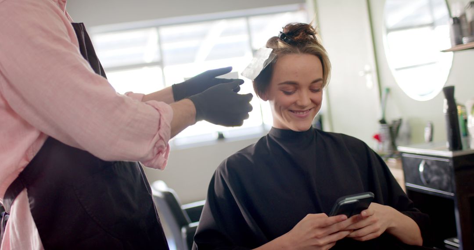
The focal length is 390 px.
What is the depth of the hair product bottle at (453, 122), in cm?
215.8
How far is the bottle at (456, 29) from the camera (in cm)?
233.6
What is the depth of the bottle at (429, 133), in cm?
287.7
